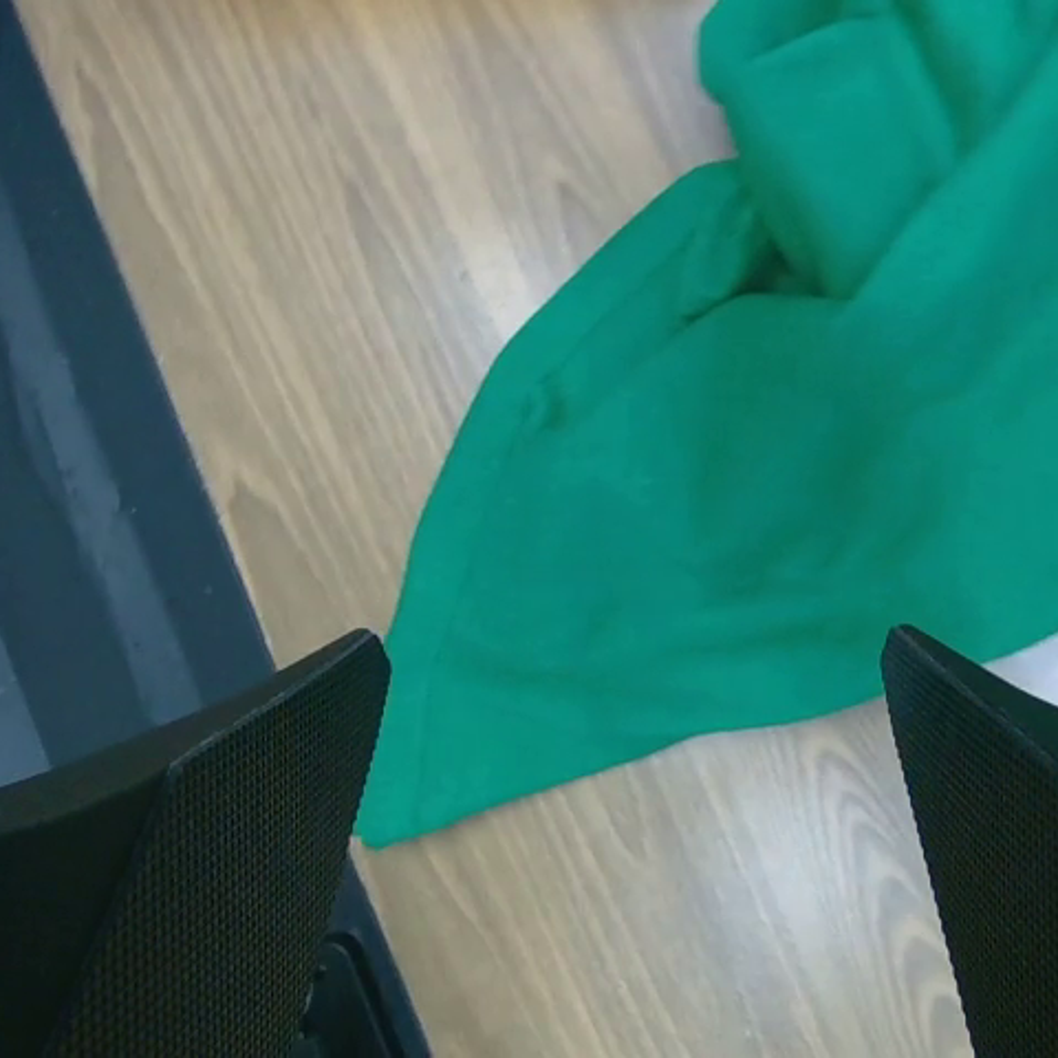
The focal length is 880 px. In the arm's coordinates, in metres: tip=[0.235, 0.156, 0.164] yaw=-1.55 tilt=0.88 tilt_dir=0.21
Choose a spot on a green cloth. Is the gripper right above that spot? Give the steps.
Green cloth: pixel (977, 358)
Spot straight below the gripper: (740, 590)
Error right in the image ≈ 0.067 m
Error up in the image ≈ 0.063 m
Image right, in the arm's axes = (cos(yaw), sin(yaw)) = (cos(-1.55), sin(-1.55)) = (0.021, -1.000)
Image up, in the arm's axes = (-sin(yaw), cos(yaw)) = (1.000, 0.021)
Move = error right · image right + error up · image up = 0.067 · (0.021, -1.000) + 0.063 · (1.000, 0.021) = (0.064, -0.066) m
Target = tip + move = (0.235, 0.156) + (0.064, -0.066) = (0.299, 0.090) m
Distance to move = √(0.064² + (-0.066)²) = 0.092 m
Lined up (within 0.02 m)? 0.092 ≥ 0.02, so no
